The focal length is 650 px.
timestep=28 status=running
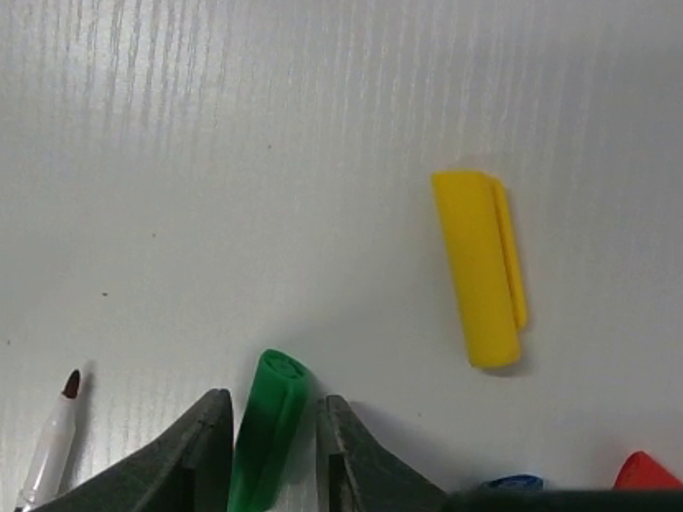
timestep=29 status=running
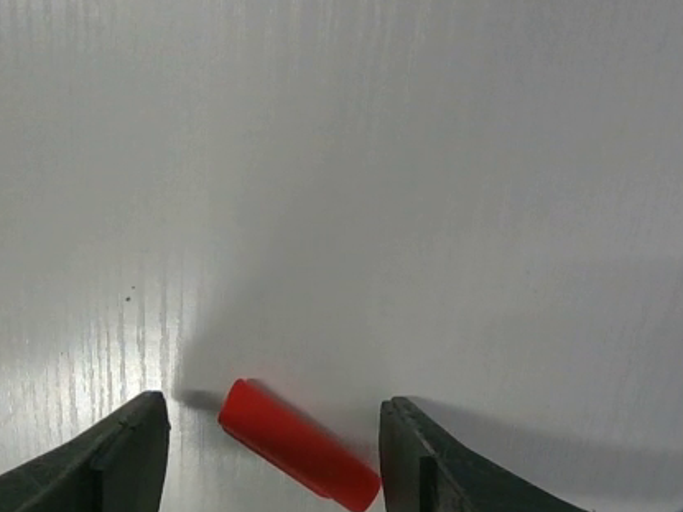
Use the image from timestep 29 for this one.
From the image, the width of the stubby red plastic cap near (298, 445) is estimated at 1.3cm.
